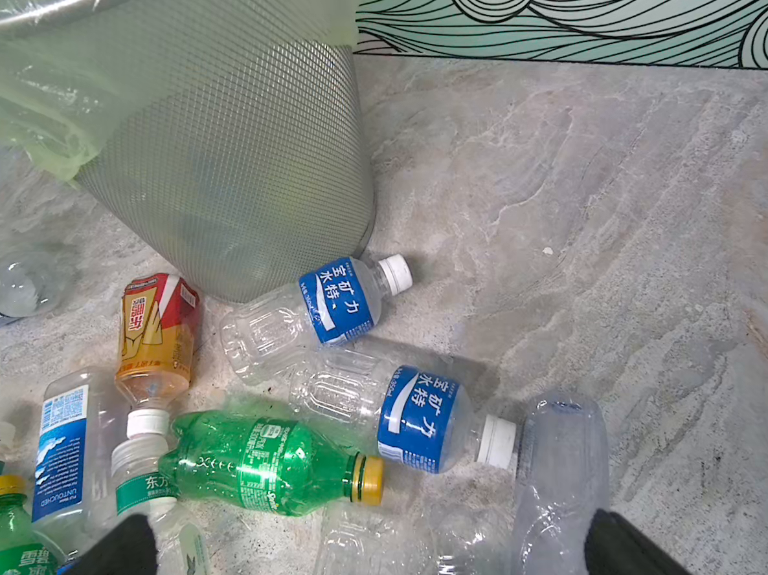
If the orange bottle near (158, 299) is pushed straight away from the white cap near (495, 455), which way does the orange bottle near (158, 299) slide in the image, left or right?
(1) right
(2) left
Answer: 2
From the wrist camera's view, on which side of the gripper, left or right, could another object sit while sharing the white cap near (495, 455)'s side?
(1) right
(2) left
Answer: 1
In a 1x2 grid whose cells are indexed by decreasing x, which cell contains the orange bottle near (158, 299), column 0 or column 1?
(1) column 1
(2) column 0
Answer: 1
